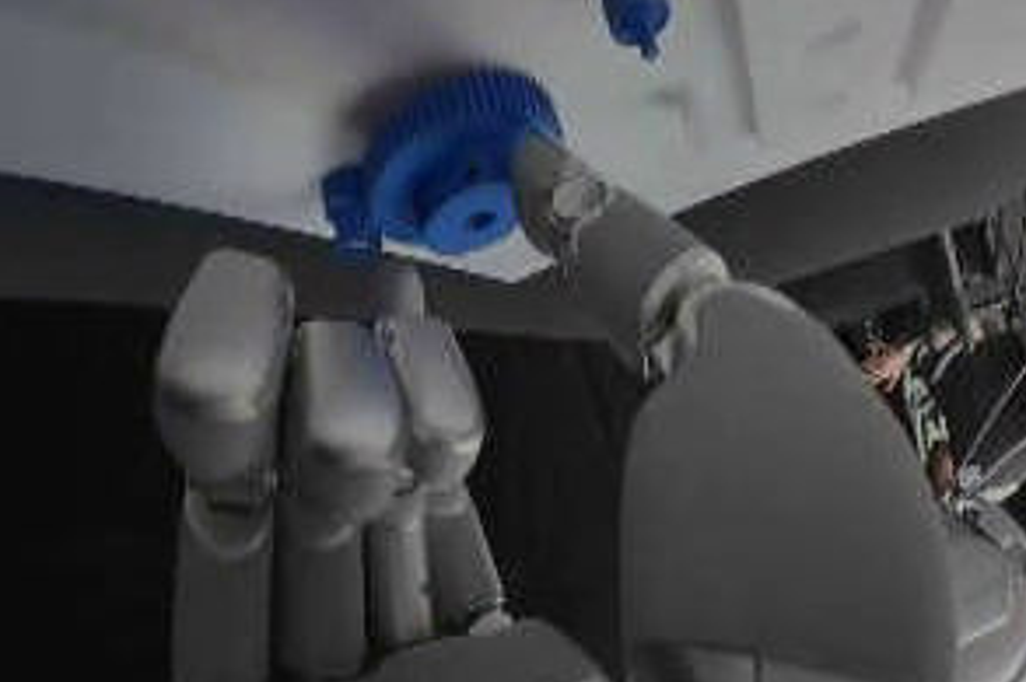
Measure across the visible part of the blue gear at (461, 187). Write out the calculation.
Actual size ≈ 4.4 cm
Endpoints: (396, 117), (506, 236)
Apparent size = sqrt((506 - 396)^2 + (236 - 117)^2) = 162 px
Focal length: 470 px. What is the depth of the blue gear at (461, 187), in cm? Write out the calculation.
Depth = focal length * actual size / apparent size = 470 * 4.4 / 162 = 12.8 cm
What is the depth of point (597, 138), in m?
0.16
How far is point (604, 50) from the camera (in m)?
0.12
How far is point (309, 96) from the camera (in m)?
0.11
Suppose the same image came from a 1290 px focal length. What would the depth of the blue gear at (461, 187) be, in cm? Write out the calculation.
Depth = focal length * actual size / apparent size = 1290 * 4.4 / 162 = 35.0 cm
